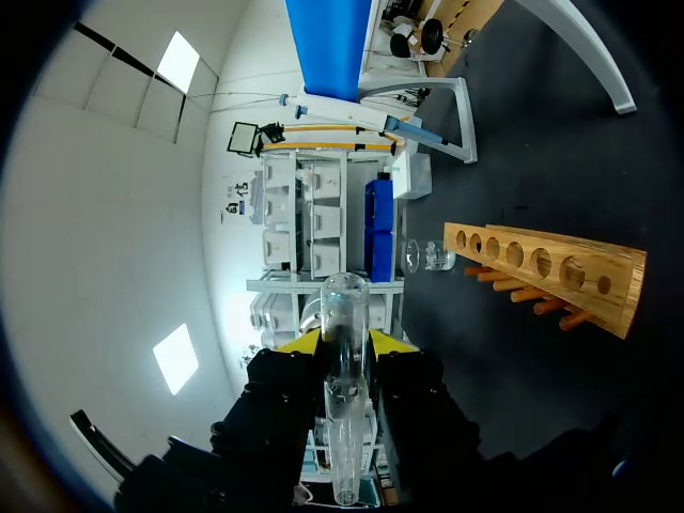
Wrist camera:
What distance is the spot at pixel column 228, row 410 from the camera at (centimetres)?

241.3

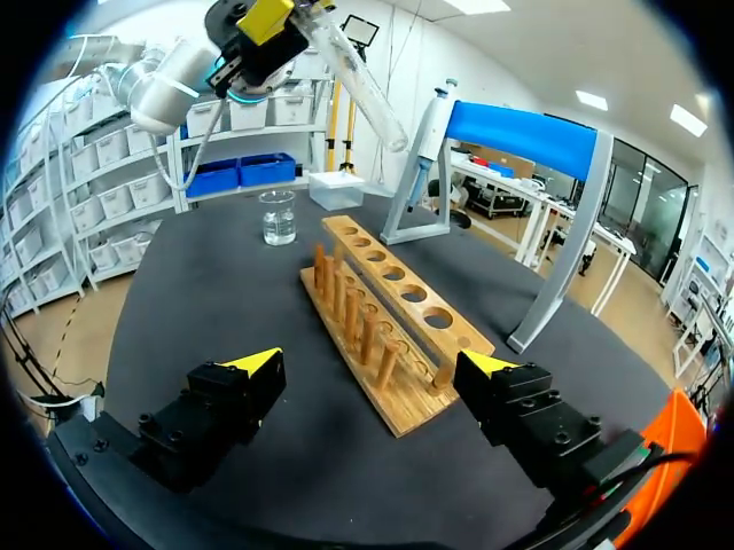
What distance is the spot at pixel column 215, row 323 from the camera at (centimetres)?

23.7

